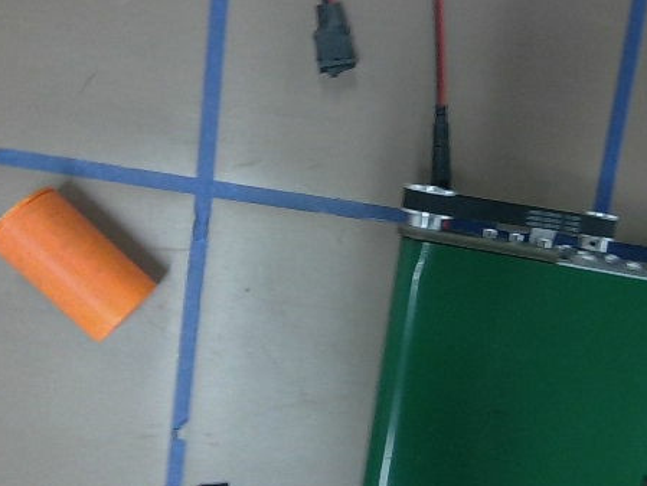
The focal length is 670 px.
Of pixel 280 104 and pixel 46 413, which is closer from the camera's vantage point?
pixel 280 104

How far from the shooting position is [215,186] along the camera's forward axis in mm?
402

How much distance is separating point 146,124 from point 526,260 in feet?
0.75

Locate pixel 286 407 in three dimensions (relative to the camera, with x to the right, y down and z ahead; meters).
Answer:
(-0.023, 0.103, 0.422)

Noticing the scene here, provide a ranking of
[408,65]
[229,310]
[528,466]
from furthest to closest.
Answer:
1. [229,310]
2. [408,65]
3. [528,466]

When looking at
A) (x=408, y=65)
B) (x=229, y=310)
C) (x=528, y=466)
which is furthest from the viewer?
(x=229, y=310)

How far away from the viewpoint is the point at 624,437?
0.34 meters

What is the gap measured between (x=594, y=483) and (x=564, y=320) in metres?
0.09

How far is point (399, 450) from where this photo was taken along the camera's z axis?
0.35 meters

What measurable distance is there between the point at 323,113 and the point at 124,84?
0.11m

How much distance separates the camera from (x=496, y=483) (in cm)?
34.8

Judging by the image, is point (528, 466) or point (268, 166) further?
point (268, 166)

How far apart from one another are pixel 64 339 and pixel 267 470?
14.9cm

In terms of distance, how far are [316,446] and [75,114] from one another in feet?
0.81

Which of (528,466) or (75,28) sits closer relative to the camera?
(528,466)

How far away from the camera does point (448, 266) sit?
0.33 m

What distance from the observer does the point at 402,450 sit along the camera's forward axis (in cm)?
34.6

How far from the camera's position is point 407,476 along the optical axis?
13.71 inches

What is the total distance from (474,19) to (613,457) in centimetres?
25.6

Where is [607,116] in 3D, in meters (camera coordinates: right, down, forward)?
(0.170, -0.076, 0.389)

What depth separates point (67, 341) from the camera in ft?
1.38

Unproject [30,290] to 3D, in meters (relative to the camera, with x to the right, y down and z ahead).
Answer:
(-0.175, 0.029, 0.417)

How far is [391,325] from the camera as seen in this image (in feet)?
1.13
